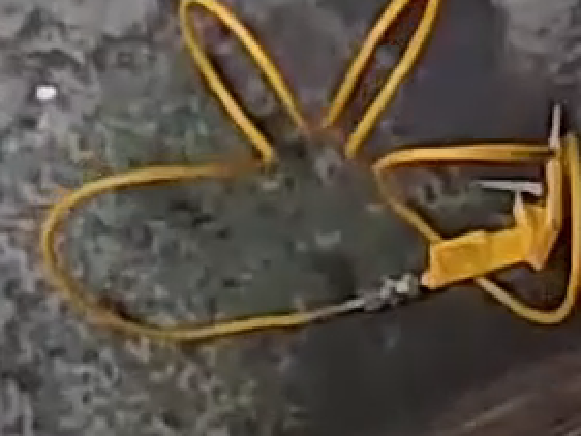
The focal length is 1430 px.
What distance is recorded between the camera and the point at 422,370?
3.766ft

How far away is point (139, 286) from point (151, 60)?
176mm

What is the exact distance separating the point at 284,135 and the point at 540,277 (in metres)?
0.230

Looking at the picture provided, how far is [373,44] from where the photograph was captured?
43.48 inches

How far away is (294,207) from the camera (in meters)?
1.132

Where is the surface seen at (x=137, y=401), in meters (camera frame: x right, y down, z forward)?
(-0.120, 0.145, 1.129)

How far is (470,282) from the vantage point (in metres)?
1.117

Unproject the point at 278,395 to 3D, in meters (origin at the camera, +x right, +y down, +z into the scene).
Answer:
(-0.010, 0.142, 1.136)

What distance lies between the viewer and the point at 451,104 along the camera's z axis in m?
1.118

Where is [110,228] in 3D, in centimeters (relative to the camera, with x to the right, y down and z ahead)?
(-13.9, 0.8, 112.0)

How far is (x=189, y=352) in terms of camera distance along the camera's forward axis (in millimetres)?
1134

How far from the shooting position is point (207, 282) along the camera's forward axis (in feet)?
3.722

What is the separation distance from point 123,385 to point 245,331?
10.4 centimetres

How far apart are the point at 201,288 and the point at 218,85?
159 millimetres

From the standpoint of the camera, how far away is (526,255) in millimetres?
1107

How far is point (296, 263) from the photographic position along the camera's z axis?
3.733 ft

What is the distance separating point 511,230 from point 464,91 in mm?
115

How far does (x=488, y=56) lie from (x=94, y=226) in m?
0.335
